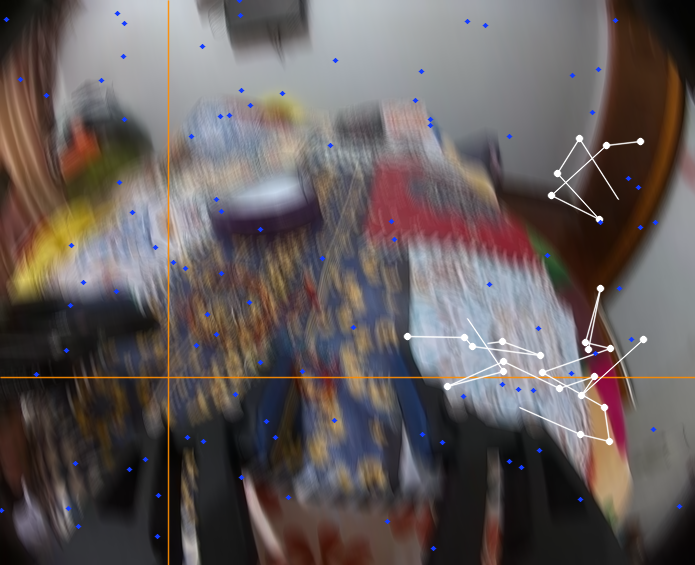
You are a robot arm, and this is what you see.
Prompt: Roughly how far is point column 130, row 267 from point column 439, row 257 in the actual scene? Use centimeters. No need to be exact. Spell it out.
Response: Twenty-five centimetres

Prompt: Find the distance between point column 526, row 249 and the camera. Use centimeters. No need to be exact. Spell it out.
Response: Nineteen centimetres

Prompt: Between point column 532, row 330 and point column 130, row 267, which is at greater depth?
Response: Point column 130, row 267

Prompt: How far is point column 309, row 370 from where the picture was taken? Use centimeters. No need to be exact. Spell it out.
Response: Thirteen centimetres

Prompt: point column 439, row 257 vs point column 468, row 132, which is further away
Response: Point column 468, row 132

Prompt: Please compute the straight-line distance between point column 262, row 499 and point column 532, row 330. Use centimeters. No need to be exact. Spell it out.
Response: Sixteen centimetres

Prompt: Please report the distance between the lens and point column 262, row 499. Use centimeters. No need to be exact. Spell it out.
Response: Eight centimetres

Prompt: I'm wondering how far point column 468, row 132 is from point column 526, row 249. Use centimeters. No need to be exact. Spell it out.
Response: One hundred forty-six centimetres

